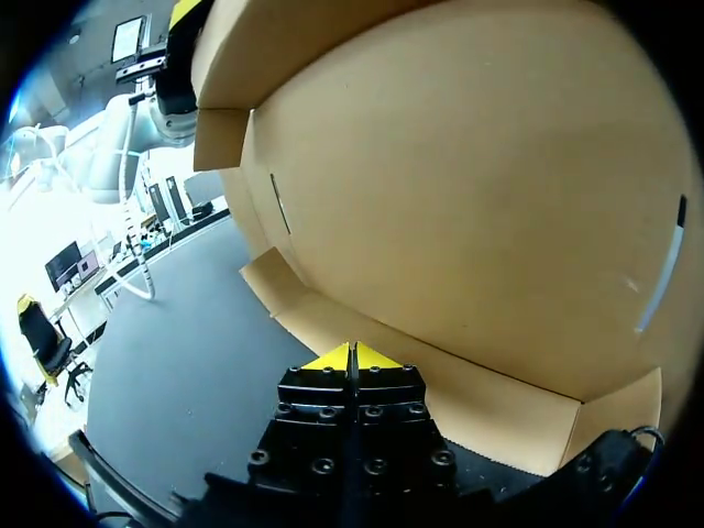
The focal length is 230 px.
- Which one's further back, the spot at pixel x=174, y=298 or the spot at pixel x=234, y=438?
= spot at pixel x=174, y=298
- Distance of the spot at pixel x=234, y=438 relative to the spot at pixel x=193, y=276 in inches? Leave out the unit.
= 10.5
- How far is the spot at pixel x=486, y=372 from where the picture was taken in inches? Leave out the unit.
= 3.3
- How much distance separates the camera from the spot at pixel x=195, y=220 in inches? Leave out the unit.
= 42.4
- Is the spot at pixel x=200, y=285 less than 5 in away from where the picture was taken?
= No
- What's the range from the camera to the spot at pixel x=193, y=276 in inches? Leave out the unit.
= 10.6
